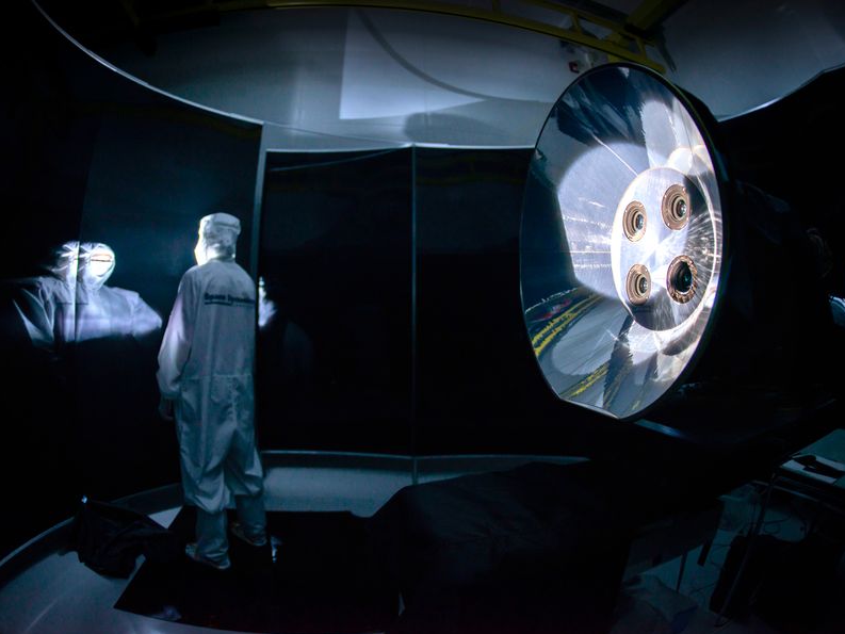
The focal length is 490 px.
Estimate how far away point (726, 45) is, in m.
2.194
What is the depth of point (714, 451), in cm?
132.7
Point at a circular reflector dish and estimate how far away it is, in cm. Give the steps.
Location: (621, 240)
Endpoints: (615, 416), (628, 67)
Size in pixels = √((628 − 615)² + (416 − 67)²) = 349 px
Actual size ≈ 116.0 cm
Depth = focal length × actual size / size in pixels = 490 × 116.0 / 349 = 162.9 cm
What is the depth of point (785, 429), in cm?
134.2
